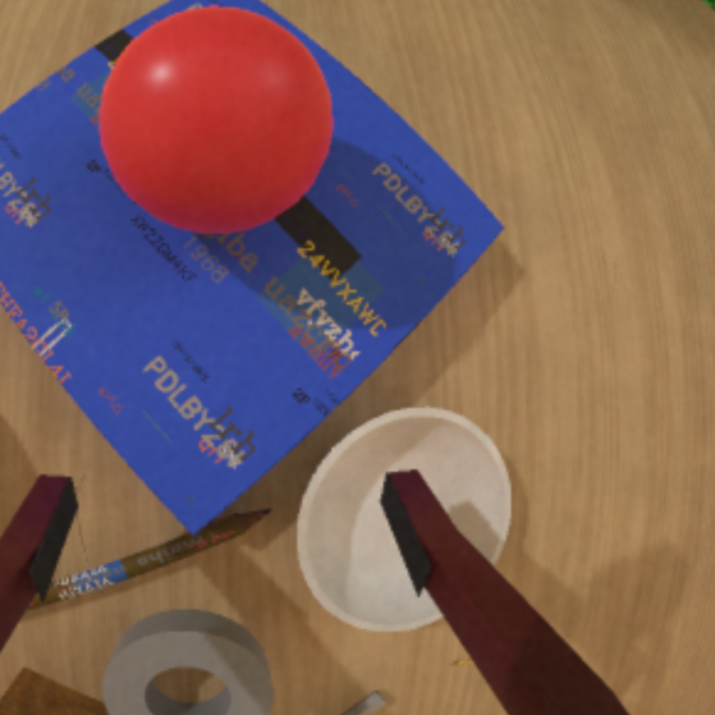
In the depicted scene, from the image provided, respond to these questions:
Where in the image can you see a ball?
(214, 119)

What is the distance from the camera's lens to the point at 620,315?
0.758 feet

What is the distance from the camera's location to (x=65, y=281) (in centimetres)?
13.0

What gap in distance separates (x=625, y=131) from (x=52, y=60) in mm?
335

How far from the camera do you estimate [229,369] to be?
14.5 centimetres

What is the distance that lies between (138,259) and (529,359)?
16.9cm

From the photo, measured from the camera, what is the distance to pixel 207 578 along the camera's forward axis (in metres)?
0.159

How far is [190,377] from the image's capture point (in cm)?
14.1

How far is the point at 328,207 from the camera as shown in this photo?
6.30 inches

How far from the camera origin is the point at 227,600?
6.32 inches

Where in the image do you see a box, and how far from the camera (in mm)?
[207,310], 144 mm

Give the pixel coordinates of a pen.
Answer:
[151,558]

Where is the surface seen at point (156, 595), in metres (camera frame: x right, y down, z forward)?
(-0.070, 0.093, 0.152)

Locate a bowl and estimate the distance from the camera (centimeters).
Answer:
[359,529], 17.4 centimeters

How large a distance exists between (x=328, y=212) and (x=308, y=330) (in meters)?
0.043

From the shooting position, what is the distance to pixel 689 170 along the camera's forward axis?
0.276m

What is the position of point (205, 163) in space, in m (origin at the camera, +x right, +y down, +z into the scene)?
(-0.033, -0.043, 0.095)
